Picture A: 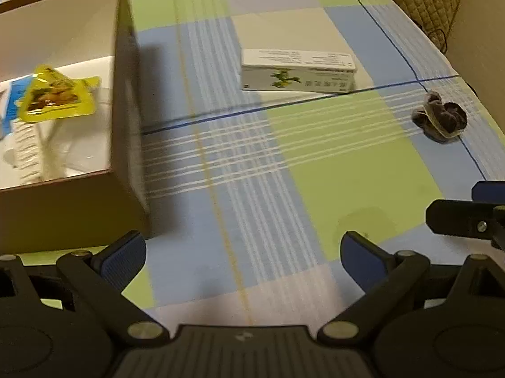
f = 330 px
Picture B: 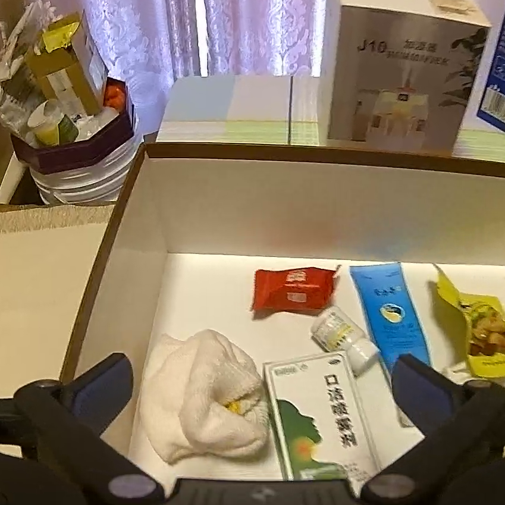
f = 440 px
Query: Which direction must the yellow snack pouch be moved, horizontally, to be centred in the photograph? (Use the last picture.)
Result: left
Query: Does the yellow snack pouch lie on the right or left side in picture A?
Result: left
